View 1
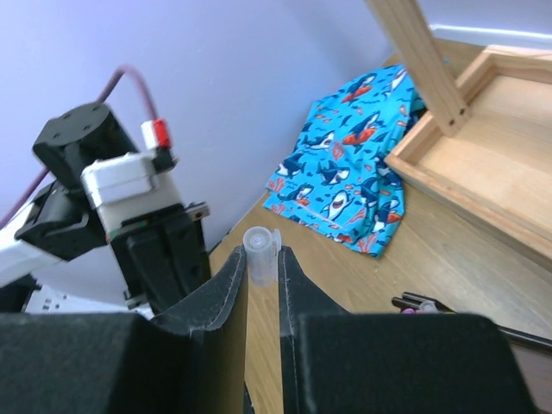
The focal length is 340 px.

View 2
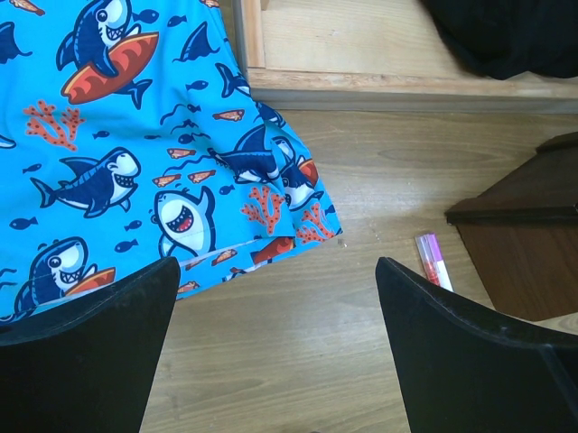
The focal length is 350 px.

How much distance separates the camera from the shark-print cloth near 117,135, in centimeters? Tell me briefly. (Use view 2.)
About 29.3 centimetres from the camera.
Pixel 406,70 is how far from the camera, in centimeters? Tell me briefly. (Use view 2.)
Depth: 38.3 centimetres.
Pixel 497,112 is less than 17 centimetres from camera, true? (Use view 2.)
No
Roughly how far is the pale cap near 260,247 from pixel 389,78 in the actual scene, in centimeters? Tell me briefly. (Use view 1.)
~61.2 centimetres
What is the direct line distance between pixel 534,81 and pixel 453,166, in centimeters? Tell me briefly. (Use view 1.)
I get 16.3 centimetres.
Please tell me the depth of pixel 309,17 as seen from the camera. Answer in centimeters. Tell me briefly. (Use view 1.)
That's 68.8 centimetres.
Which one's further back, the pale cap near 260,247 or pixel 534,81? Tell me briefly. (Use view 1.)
Pixel 534,81 is further.
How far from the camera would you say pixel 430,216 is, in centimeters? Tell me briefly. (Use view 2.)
It's roughly 38.7 centimetres from the lens.
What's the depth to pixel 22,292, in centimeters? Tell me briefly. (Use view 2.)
Estimated at 27.1 centimetres.
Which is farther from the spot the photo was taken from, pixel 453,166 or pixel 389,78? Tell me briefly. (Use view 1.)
Pixel 389,78, I'd say.
